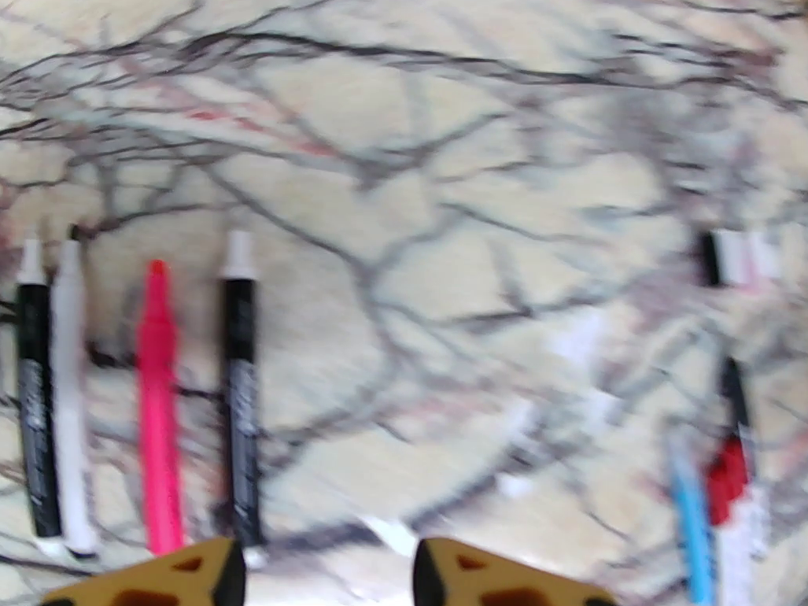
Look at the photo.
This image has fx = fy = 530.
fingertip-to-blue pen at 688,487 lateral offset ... right by 19.9 centimeters
